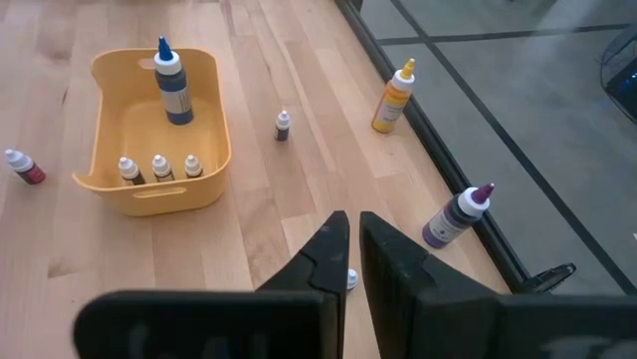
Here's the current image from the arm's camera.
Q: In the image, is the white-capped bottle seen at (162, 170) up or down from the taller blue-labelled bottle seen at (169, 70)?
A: down
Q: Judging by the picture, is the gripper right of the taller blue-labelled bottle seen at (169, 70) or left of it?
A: right
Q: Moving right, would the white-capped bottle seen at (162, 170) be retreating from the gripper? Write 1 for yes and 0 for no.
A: 0
